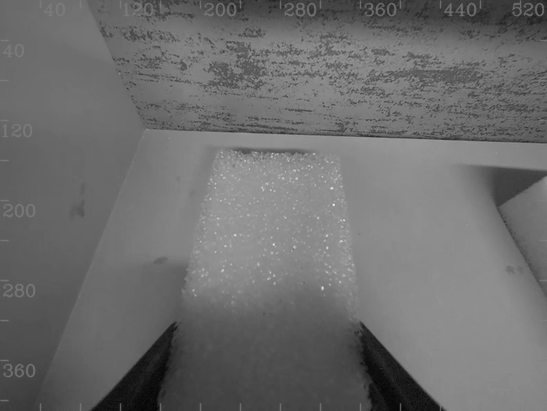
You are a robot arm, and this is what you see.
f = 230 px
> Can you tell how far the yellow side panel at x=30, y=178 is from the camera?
8.1cm
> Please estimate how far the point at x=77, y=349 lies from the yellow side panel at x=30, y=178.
6.7cm
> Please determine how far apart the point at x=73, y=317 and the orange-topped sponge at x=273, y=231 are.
9.7cm
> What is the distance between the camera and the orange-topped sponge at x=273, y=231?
10.3cm
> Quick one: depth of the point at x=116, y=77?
12.9cm
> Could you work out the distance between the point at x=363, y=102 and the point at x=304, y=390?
30.8cm
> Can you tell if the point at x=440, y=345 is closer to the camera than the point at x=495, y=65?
yes
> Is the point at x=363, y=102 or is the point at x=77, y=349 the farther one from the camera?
the point at x=363, y=102
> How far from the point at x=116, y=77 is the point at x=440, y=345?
20.9cm
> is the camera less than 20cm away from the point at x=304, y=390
yes
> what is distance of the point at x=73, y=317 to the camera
10.0cm
